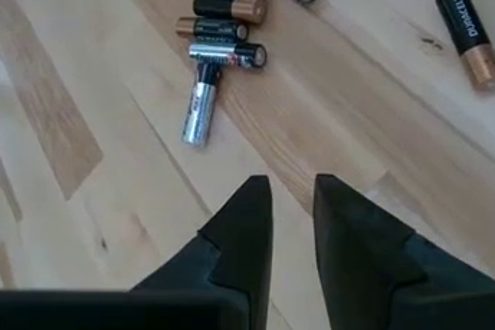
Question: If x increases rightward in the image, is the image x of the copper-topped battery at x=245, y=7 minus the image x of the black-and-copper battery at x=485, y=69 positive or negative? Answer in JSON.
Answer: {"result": "negative"}

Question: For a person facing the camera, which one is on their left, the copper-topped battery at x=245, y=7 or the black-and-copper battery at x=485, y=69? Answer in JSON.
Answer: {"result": "the black-and-copper battery"}

